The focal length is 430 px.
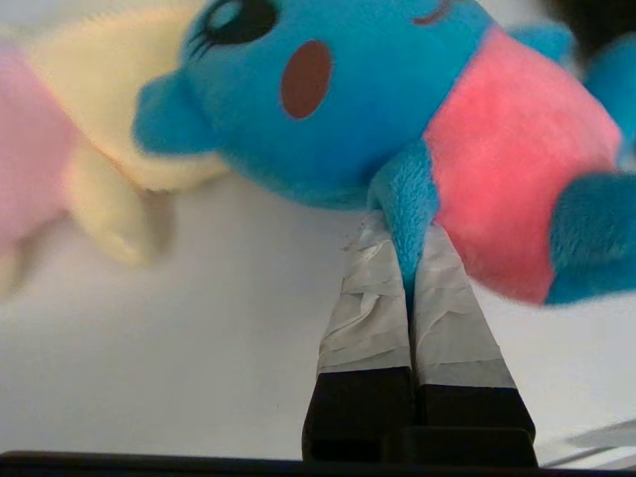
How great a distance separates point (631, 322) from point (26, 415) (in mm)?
302

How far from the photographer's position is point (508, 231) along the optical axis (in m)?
0.11

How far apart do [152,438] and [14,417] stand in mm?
58

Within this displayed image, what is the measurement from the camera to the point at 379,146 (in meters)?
0.12

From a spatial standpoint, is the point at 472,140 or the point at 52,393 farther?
the point at 52,393

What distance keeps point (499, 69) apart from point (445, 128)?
0.89 inches

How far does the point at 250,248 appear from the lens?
239 mm

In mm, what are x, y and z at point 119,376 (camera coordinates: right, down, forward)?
(-90, 63, 206)

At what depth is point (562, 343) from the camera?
0.22m

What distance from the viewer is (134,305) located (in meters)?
0.22

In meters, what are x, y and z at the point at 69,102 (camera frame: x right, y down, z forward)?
(-0.101, -0.055, 0.188)

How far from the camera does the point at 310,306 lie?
22.6 cm

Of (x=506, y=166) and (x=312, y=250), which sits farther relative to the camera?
(x=312, y=250)

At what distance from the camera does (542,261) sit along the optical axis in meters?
0.11

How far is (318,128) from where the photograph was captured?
11.9 cm

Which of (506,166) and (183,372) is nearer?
(506,166)

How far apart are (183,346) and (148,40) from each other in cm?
13.7

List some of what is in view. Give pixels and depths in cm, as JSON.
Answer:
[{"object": "cream-yellow toy", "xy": [99, 132], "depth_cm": 19.5}, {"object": "blue plush toy", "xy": [358, 118], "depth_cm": 11.7}]
